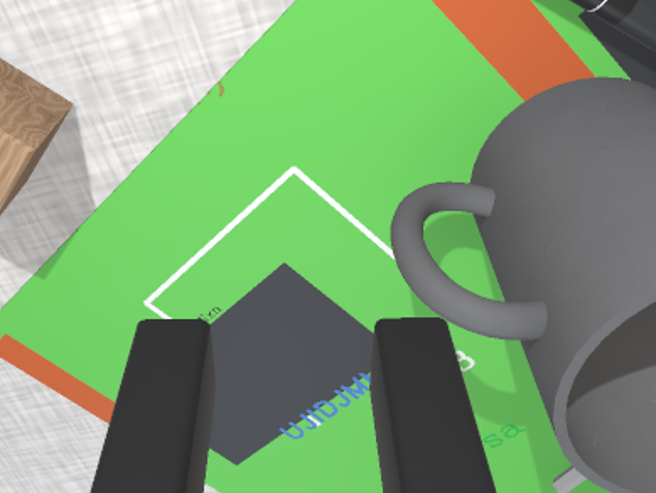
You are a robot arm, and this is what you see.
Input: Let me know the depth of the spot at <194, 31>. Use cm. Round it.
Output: 23 centimeters
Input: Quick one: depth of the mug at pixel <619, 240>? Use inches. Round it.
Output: 7 inches
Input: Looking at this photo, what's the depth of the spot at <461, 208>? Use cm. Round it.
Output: 23 centimeters
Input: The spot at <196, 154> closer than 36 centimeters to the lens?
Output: yes
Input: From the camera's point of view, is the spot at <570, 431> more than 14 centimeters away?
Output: yes
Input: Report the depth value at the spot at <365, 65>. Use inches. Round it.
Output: 9 inches
